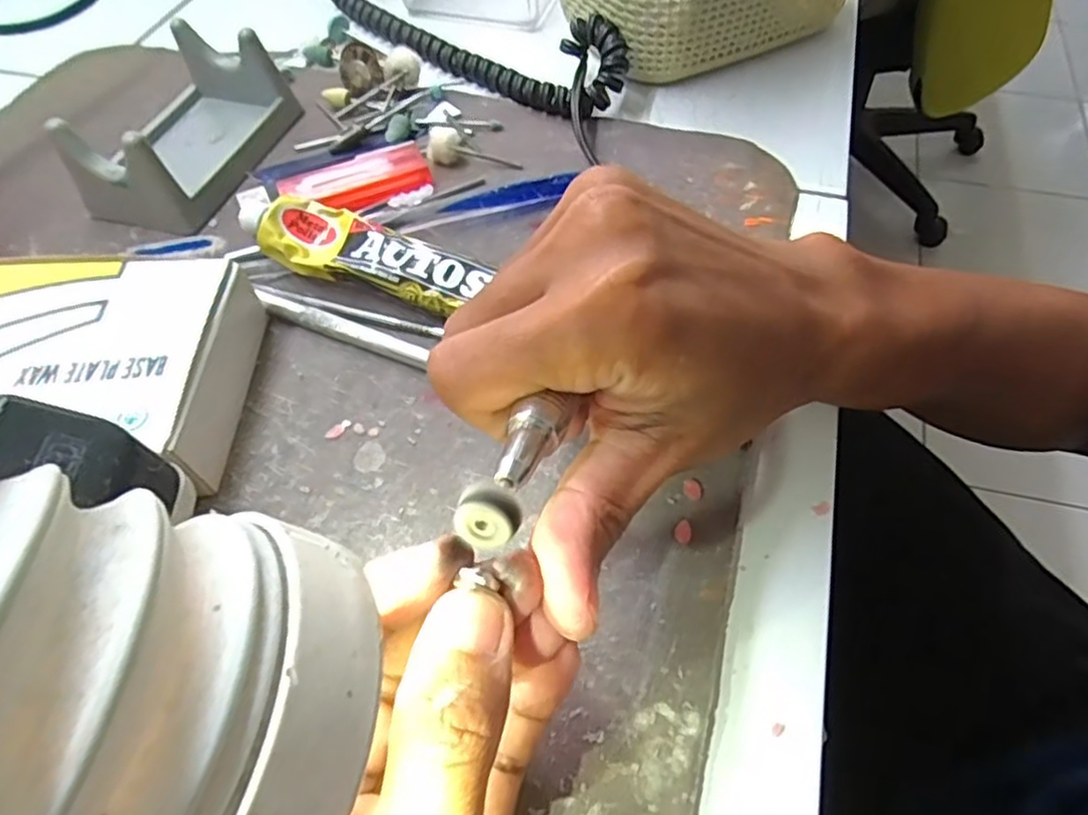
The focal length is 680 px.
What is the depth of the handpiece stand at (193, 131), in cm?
30.3
